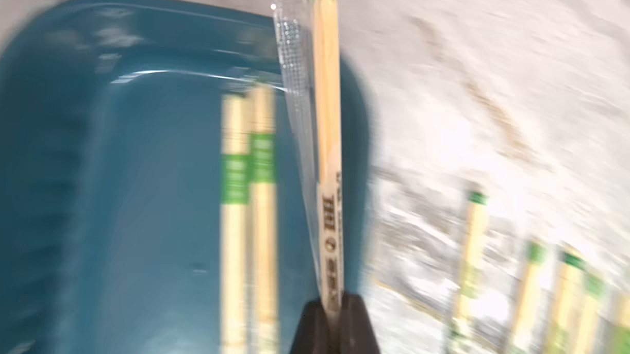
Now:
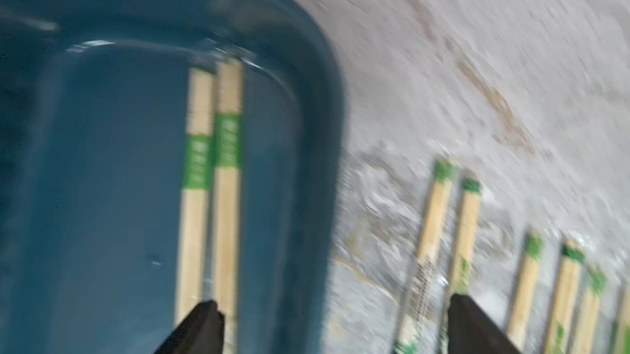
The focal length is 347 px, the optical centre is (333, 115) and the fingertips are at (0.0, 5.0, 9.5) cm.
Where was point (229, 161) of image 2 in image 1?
[264, 177]
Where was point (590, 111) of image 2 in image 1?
[589, 126]
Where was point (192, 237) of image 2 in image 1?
[232, 247]
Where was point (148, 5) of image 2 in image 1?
[188, 40]
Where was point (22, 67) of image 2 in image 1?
[80, 98]
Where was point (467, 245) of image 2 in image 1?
[475, 253]
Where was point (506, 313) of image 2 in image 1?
[510, 314]
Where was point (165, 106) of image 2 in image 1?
[202, 128]
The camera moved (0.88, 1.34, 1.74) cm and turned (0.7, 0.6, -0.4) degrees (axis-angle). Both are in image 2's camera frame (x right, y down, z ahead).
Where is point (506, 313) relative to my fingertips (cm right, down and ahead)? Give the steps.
Match in image 1: (510, 314)
Lens distortion: small
With the camera's turn undone = (510, 314) rotated by (-0.7, -0.6, 0.4) degrees = (505, 320)
Disparity in y = 320 - 313 = 7 px, too small to triangulate
Depth ≈ 19.8 cm
Right of the camera ≈ 9.9 cm
Down from the camera ≈ 10.6 cm
Offset = (right, down, depth) - fingertips = (9.9, 10.6, 19.8) - (0.0, 5.0, 9.5) = (9.9, 5.6, 10.3) cm
Between the fingers? no
